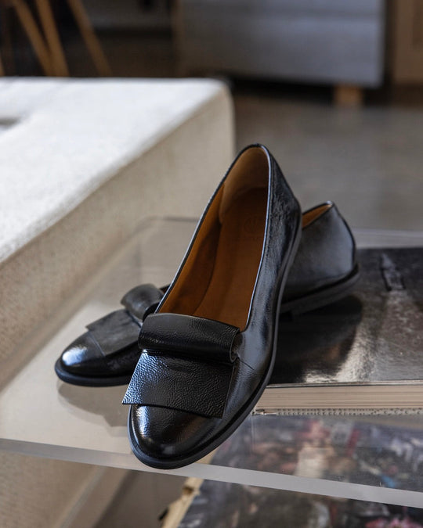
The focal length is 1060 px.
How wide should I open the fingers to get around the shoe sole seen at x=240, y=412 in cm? 7.6 centimetres wide.
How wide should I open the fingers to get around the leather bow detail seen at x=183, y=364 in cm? 7.6 centimetres wide.
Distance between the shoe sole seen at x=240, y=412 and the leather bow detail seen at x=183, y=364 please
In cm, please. Estimated: 4.9 centimetres.
